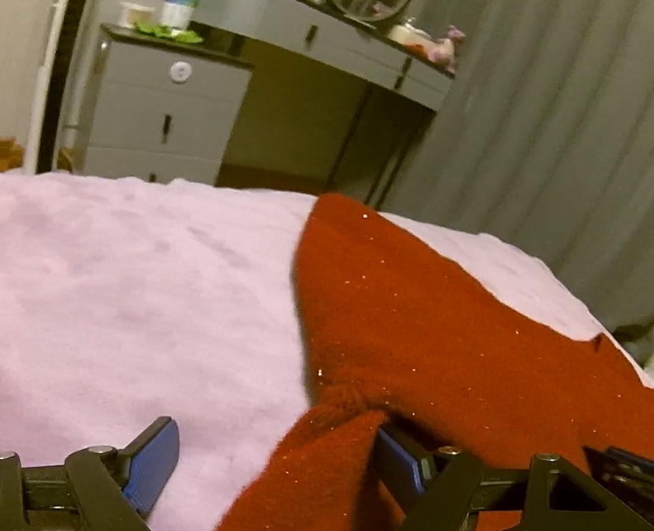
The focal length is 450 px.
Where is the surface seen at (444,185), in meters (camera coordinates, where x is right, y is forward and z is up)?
(0.412, 1.514, 0.286)

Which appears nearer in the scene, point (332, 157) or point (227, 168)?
point (227, 168)

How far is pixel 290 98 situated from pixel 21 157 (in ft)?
3.31

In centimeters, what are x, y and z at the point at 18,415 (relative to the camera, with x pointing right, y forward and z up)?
(-10.1, 11.4, -4.7)

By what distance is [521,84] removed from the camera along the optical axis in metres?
1.28

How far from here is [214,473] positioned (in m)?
0.13

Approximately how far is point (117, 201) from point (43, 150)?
110.6 cm

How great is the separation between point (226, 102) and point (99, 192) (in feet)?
3.13

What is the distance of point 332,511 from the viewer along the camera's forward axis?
11.5 cm

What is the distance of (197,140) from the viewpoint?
114.7 centimetres

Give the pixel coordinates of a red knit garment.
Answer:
[438, 332]

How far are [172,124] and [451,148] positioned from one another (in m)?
0.93

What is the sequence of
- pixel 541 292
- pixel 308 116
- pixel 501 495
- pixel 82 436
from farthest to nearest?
pixel 308 116, pixel 541 292, pixel 82 436, pixel 501 495

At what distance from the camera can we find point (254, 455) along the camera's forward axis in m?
0.14

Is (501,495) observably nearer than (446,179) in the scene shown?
Yes

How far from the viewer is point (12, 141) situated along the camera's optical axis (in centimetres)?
120.7

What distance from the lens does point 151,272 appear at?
210 millimetres

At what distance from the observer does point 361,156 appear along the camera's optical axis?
1864mm

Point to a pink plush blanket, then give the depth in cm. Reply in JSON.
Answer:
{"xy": [1, 296], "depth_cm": 15.2}
